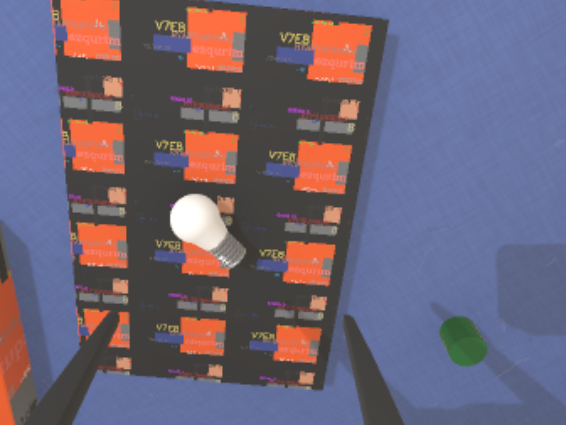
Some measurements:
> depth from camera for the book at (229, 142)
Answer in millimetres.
213
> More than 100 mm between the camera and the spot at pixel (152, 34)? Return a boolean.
True
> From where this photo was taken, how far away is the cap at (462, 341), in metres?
0.260
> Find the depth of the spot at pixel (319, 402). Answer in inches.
12.0
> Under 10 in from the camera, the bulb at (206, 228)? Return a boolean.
True
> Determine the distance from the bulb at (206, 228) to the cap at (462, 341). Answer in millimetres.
157
